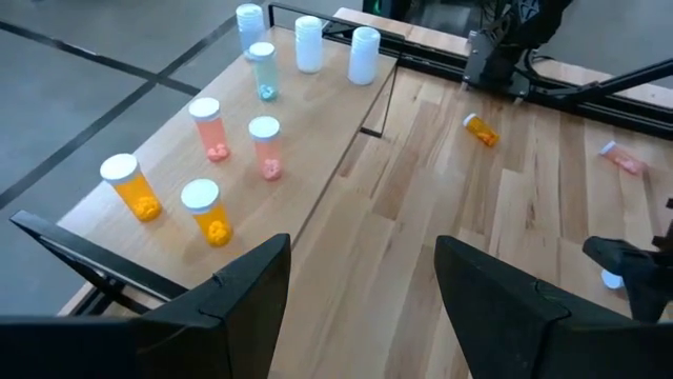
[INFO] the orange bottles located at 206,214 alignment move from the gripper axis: left by 10.8 cm / down by 4.6 cm
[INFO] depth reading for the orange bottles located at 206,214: 25.2 cm
